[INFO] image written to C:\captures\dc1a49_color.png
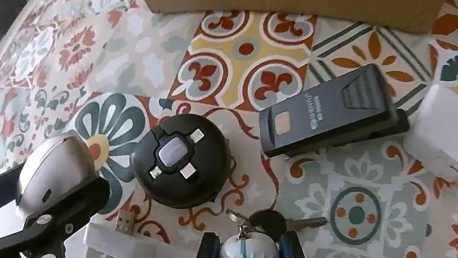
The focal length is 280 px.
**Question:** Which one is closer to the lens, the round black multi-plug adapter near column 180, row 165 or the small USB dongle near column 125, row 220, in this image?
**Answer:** The round black multi-plug adapter

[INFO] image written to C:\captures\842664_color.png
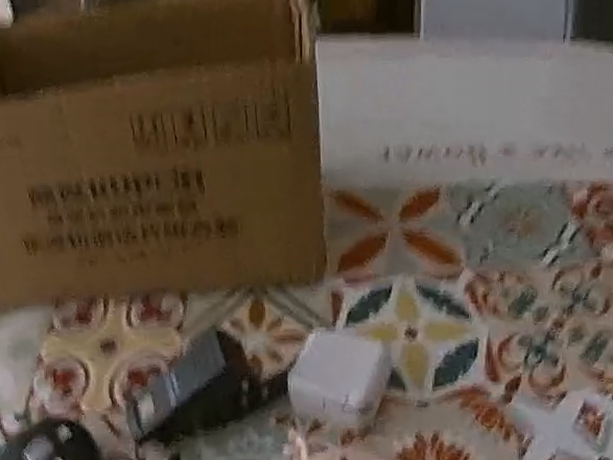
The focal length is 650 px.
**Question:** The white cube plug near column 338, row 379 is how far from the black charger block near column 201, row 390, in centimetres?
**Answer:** 6.8 cm

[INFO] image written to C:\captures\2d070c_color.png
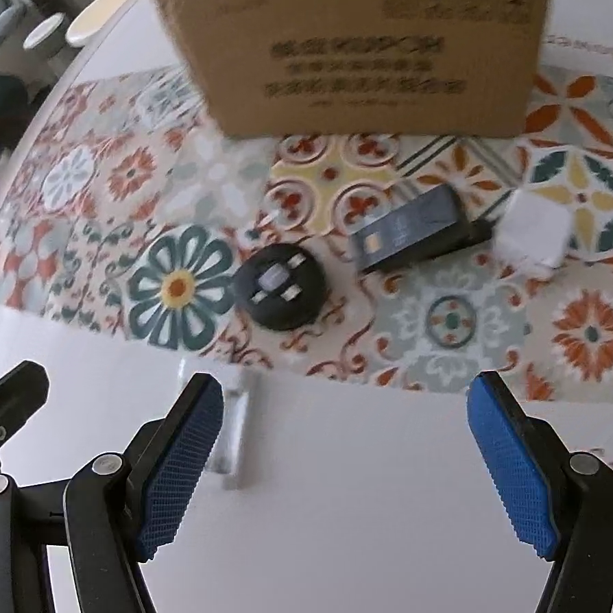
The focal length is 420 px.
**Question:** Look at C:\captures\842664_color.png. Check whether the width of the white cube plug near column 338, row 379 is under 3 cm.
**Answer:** Nope

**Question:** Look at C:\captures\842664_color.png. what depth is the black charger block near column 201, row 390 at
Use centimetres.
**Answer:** 29.6 cm

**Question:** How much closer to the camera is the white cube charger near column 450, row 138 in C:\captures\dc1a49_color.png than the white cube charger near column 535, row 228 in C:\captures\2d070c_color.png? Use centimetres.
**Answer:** 10.4 cm

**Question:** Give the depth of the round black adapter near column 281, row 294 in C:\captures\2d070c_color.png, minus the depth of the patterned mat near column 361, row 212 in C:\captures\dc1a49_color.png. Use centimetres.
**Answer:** 8.8 cm

